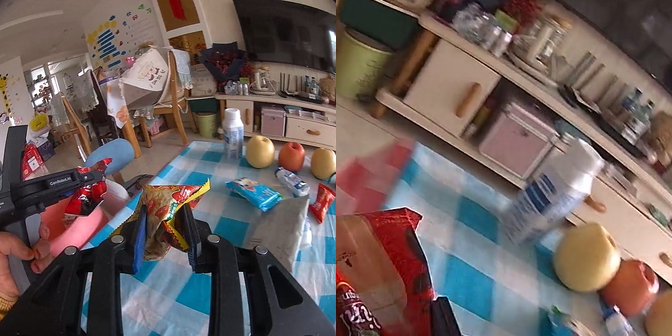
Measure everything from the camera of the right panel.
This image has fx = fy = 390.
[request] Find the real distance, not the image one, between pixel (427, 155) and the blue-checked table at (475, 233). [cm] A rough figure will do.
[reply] 13 centimeters.
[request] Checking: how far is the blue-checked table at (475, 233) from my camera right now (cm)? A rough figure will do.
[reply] 41 centimeters.
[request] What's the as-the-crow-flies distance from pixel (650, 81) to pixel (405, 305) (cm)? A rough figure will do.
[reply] 180 centimeters.
